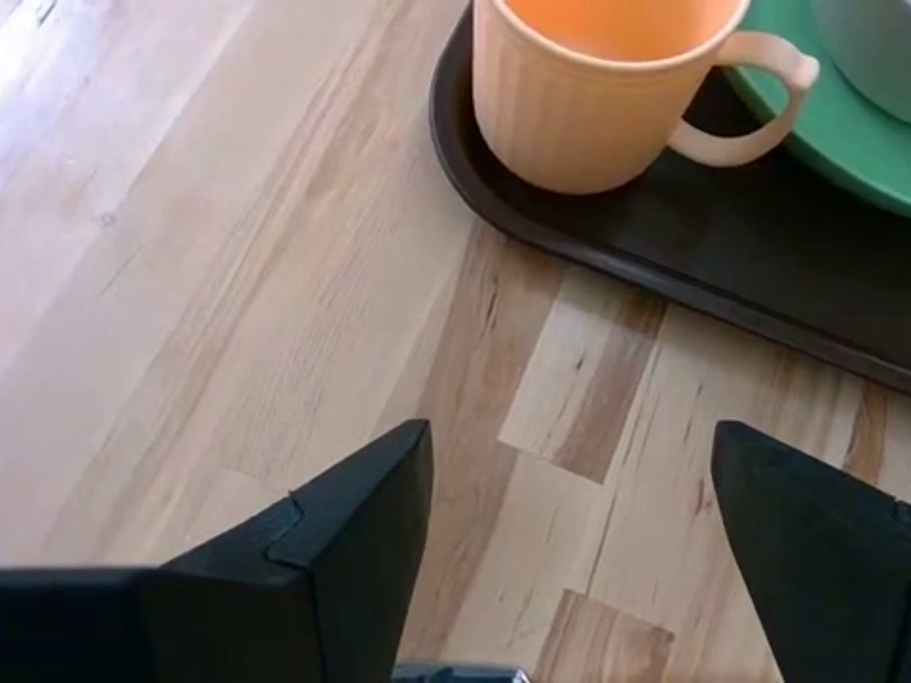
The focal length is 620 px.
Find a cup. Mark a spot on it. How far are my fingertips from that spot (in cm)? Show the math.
Where the fingertips would meet: at (584, 453), depth: about 11.0 cm
Cup: at (591, 67), depth: about 17.8 cm
Ahead = object depth - fingertip depth = 17.8 - 11.0 = 6.8 cm
Right of the fingertips: about 0.9 cm
Down from the fingertips: about -10.0 cm
Total distance = sqrt(ahead^2 + right^2 + down^2) = sqrt(6.8^2 + 0.9^2 + (-10.0)^2) = 12.1 cm
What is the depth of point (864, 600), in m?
0.068
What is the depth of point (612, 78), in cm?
18.1
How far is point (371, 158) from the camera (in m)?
0.263
